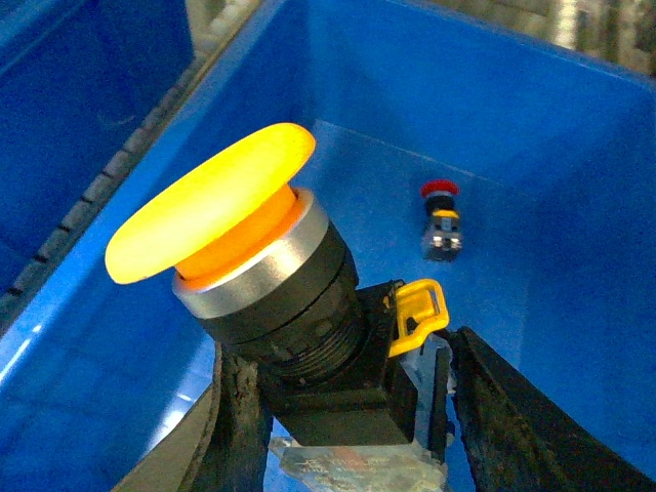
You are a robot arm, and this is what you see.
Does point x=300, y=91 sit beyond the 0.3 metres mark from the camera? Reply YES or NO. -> YES.
